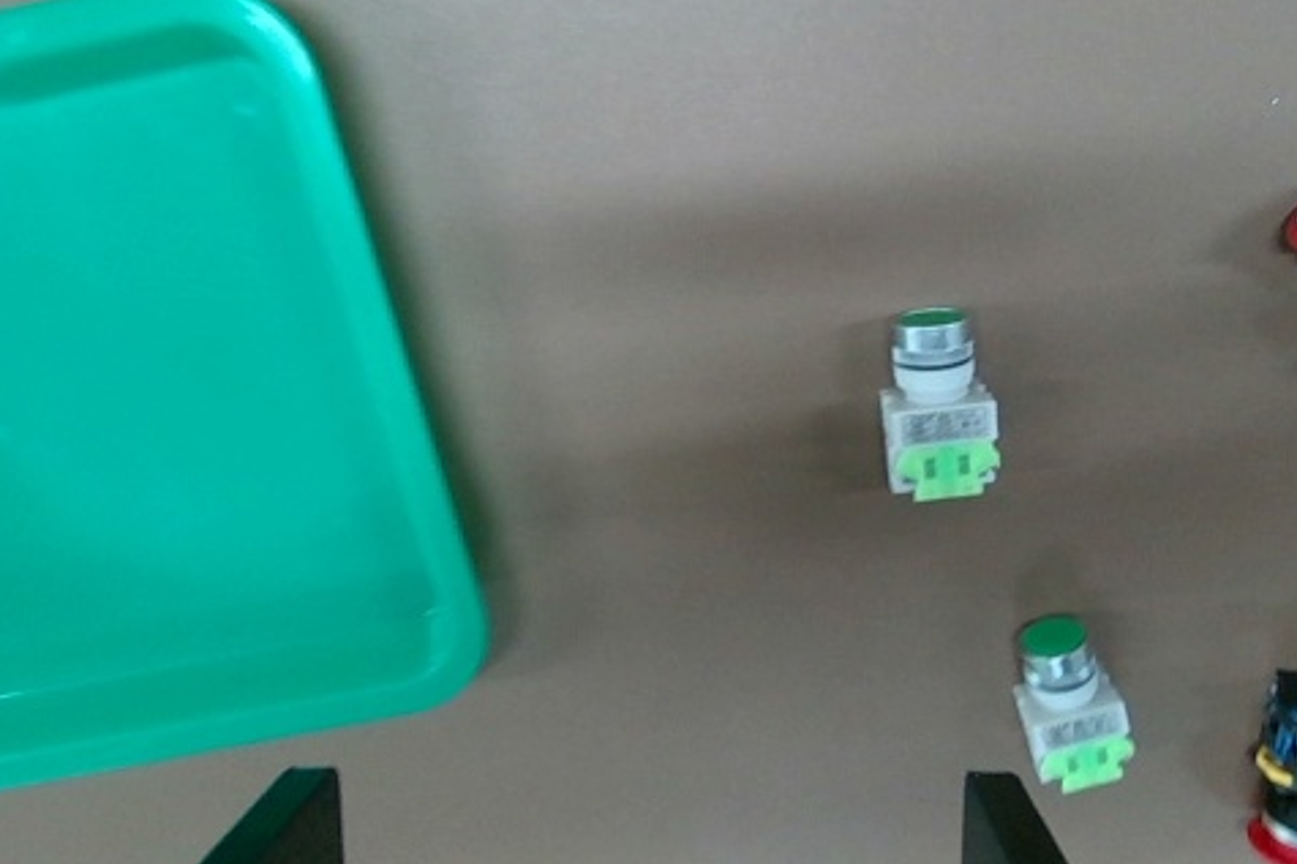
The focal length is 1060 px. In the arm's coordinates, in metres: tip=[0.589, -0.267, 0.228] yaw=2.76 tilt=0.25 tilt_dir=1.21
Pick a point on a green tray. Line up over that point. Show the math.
Green tray: pixel (148, 513)
Where the gripper would land: (688, 356)
Gap right in the picture ~ -0.207 m
Gap up in the picture ~ -0.056 m
Picture right, in the arm's axes = (cos(yaw), sin(yaw)) = (cos(2.76), sin(2.76)) = (-0.928, 0.372)
Picture up, in the arm's axes = (-sin(yaw), cos(yaw)) = (-0.372, -0.928)
Move = gap right * picture right + gap up * picture up = -0.207 * (-0.928, 0.372) + (-0.056) * (-0.372, -0.928) = (0.213, -0.025) m
Goal = tip + move = (0.589, -0.267) + (0.213, -0.025) = (0.802, -0.292) m
Distance to move = sqrt(0.213**2 + (-0.025)**2) = 0.214 m
Lined up already (within 0.02 m)? 0.214 >= 0.02, so no
